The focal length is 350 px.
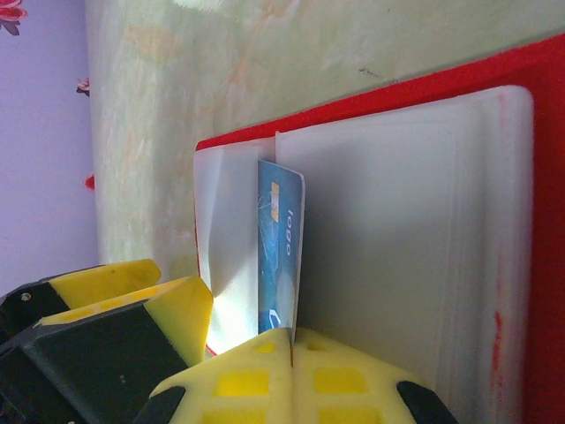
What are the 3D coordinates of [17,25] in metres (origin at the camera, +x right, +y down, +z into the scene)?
(-0.448, -0.313, 0.570)

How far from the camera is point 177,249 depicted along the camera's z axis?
219 millimetres

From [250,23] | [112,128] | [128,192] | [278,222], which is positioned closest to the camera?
[278,222]

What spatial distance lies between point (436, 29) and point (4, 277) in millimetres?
674

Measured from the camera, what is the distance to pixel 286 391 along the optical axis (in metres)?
0.06

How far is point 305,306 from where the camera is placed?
10.9 cm

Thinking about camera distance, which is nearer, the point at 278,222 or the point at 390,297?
the point at 390,297

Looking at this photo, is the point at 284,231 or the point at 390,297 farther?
the point at 284,231

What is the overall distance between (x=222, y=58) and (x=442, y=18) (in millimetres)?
109

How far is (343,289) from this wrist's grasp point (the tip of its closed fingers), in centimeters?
2.1

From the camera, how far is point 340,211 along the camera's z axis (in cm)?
9.3

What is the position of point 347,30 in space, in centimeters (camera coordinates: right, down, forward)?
(1.7, -5.0, 9.5)

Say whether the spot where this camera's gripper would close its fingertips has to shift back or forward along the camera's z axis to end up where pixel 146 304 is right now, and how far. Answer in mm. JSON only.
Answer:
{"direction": "forward", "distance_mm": 29}

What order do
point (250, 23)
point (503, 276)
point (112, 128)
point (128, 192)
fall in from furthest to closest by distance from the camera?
point (112, 128) > point (128, 192) > point (250, 23) > point (503, 276)

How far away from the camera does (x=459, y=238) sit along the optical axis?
0.219 ft

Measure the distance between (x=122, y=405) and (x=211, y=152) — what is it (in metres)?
0.10

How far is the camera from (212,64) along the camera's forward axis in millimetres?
167

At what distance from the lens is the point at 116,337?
115 millimetres

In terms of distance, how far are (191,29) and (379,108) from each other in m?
0.15

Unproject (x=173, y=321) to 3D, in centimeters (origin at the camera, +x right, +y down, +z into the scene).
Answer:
(-4.1, 4.0, 12.7)

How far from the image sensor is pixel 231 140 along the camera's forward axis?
14.9 centimetres

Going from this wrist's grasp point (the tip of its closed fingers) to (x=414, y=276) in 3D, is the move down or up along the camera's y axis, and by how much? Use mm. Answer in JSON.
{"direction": "up", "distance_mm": 22}

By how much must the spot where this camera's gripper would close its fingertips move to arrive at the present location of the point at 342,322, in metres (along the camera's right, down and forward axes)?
(0.014, -0.006, 0.002)

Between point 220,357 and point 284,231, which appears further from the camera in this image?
point 284,231

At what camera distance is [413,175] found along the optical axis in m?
0.07

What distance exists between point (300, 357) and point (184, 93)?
172 millimetres

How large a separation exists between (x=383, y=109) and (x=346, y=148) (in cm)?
1.3
